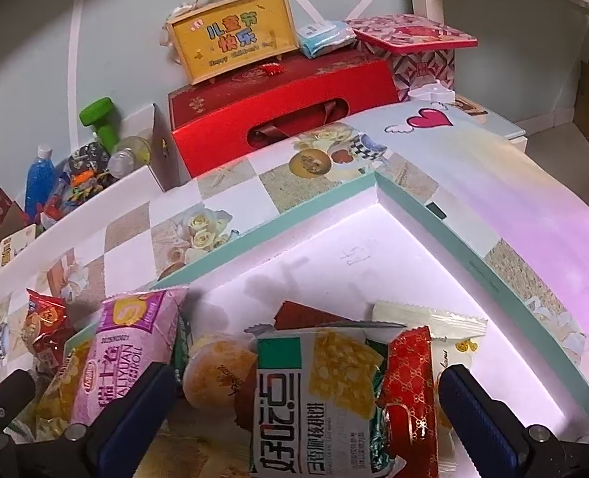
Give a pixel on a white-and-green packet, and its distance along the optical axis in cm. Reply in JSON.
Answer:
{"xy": [314, 404], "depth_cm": 10.4}

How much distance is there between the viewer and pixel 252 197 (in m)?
0.297

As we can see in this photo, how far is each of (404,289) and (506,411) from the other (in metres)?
0.127

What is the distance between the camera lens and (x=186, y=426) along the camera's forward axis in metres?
0.160

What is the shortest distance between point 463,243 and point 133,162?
0.423 metres

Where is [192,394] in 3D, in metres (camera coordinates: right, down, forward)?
(-0.055, 0.080, 0.146)

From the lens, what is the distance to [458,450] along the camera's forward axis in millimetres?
114

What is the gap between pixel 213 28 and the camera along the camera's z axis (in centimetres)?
42.9

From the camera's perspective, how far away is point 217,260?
22.2cm

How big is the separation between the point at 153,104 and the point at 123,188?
31.3 cm

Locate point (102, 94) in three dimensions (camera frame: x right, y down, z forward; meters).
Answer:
(-0.378, -0.296, 0.500)

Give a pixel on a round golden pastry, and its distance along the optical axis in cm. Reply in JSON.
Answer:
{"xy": [216, 373], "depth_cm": 15.3}

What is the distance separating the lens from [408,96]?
484mm

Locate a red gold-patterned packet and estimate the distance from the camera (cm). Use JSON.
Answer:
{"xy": [407, 429], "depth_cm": 10.8}

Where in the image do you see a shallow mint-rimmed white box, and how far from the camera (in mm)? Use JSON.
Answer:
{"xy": [407, 202], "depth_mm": 210}

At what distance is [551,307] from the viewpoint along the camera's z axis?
0.448ft

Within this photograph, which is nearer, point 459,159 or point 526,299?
point 526,299

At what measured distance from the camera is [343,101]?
42.8 centimetres

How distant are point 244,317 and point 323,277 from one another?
60 millimetres

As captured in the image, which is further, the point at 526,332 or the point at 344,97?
the point at 344,97
